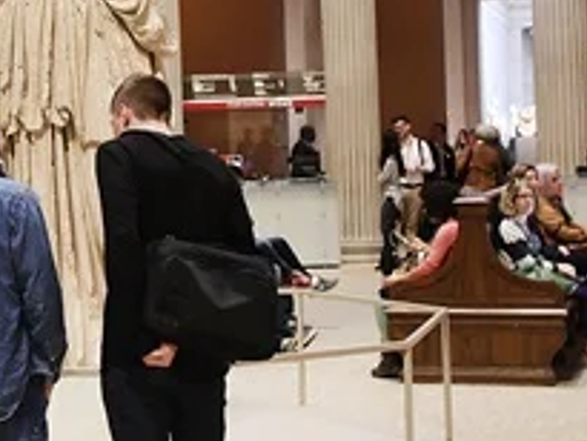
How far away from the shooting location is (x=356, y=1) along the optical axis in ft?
61.3

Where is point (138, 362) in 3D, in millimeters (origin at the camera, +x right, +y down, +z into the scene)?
(-403, 369, 3695)

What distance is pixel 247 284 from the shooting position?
12.0 ft

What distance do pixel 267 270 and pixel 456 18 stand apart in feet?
84.2

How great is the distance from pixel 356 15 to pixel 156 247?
15.3 metres

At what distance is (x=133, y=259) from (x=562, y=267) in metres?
6.75

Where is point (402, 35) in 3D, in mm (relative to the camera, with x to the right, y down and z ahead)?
(1873, -3263, 25501)

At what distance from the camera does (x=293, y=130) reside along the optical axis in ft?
68.4

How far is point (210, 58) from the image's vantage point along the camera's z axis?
2461 centimetres

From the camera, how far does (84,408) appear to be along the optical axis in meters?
5.93

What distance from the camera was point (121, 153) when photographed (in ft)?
12.1

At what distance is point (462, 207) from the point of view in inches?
360

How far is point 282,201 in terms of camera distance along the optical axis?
56.7ft

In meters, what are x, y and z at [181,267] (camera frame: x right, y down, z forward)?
(-0.28, 0.12, 3.59)

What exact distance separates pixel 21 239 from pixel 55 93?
176 centimetres

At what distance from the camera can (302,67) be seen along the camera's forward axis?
26.4 metres
